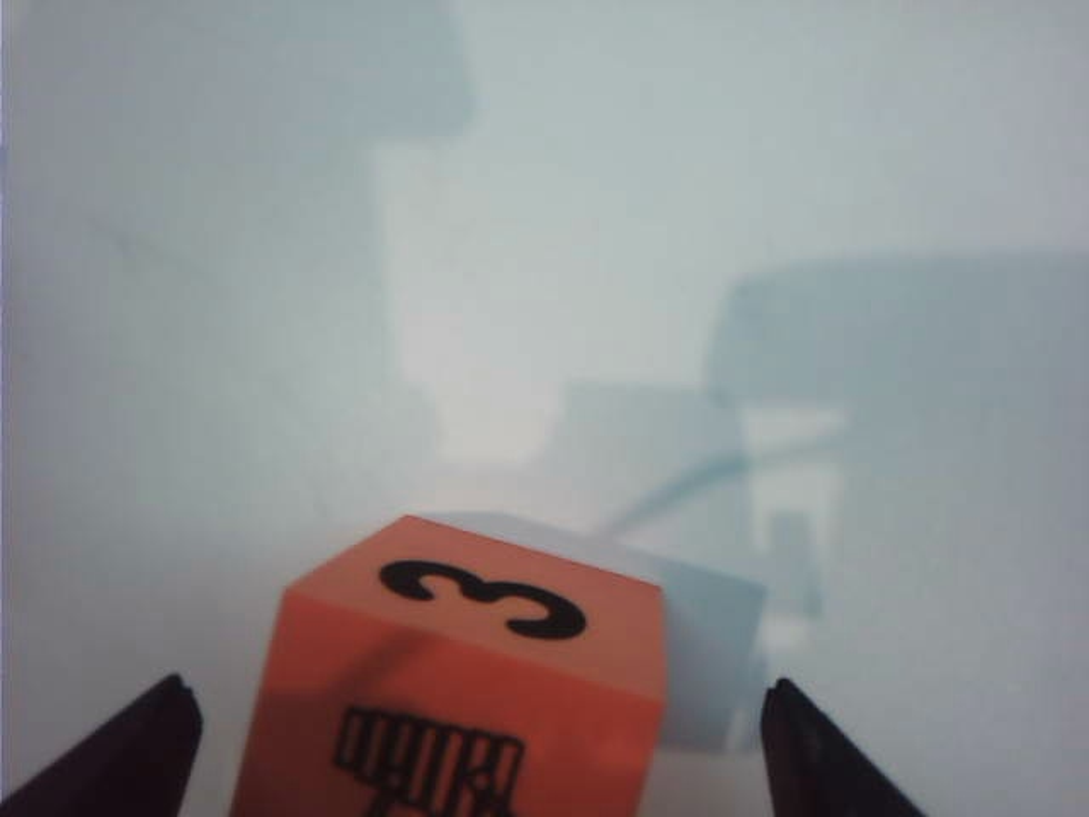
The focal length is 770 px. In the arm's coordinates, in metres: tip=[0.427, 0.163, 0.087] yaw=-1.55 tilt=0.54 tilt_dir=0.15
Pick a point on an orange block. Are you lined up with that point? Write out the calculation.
Orange block: pixel (461, 683)
Going straight down, the gripper lands at: (481, 707)
Error right in the picture ~ -0.003 m
Error up in the picture ~ 0.003 m
Picture right, in the arm's axes = (cos(yaw), sin(yaw)) = (cos(-1.55), sin(-1.55)) = (0.021, -1.000)
Picture up, in the arm's axes = (-sin(yaw), cos(yaw)) = (1.000, 0.021)
Move = error right * picture right + error up * picture up = -0.003 * (0.021, -1.000) + 0.003 * (1.000, 0.021) = (0.003, 0.003) m
New position = tip + move = (0.427, 0.163) + (0.003, 0.003) = (0.430, 0.166) m
Length of the move = sqrt(0.003**2 + 0.003**2) = 0.004 m
Lined up (within 0.02 m)? 0.004 < 0.02, so yes
